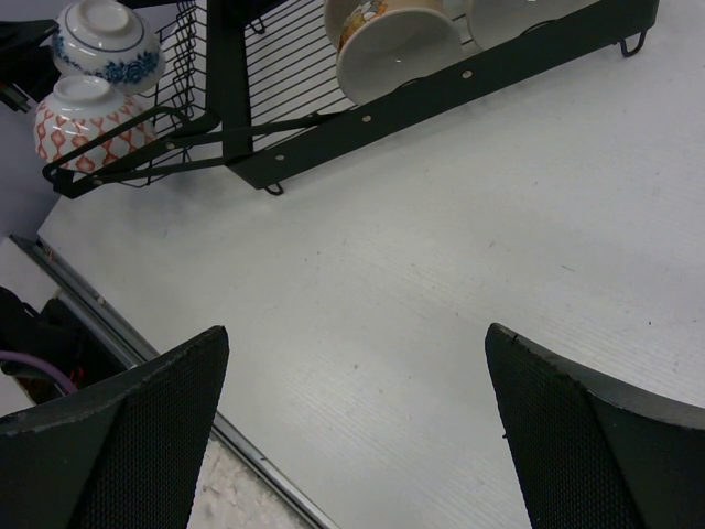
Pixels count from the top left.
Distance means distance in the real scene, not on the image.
- Give an estimate of the distance between point (578, 24) and point (97, 268).
- 61.4 centimetres
- how far apart point (131, 386) and point (628, 238)
- 35.1 centimetres
- Where along the depth axis is point (215, 498), counting from the camera?
- 39.5 centimetres
- Estimate, in the real 3D scene, the distance from point (106, 418) to point (477, 509).
- 30.7 centimetres
- Tell me the distance from the viewpoint to point (477, 509).
- 31.3 centimetres
